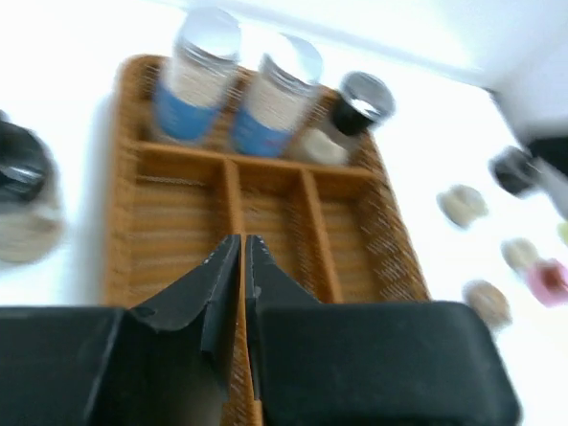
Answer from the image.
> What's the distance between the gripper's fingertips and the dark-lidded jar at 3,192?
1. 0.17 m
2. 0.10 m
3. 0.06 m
1
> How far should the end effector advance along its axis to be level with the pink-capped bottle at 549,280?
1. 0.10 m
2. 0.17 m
1
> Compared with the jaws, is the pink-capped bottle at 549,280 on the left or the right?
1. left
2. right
2
